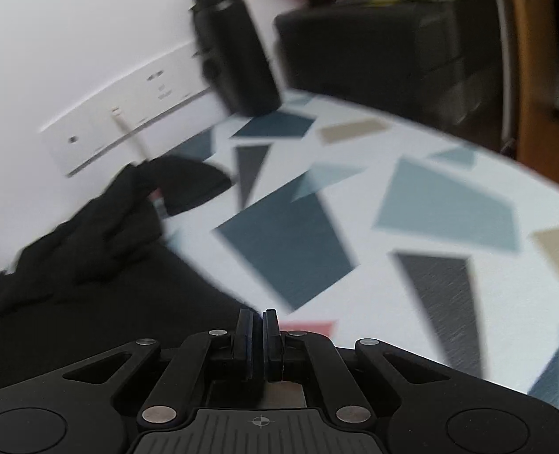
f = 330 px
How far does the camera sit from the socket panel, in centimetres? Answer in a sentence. The distance between the lens and the socket panel is 47.3cm.
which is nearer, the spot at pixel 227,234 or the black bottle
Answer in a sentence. From the camera's viewpoint, the closer of the spot at pixel 227,234 and the black bottle is the spot at pixel 227,234.
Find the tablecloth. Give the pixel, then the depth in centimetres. 426,206, 26.3cm
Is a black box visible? Yep
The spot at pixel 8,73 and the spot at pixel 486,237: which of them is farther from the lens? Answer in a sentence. Of the spot at pixel 8,73 and the spot at pixel 486,237, the camera is farther from the spot at pixel 8,73.
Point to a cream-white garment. I don't see the cream-white garment anywhere in the frame.
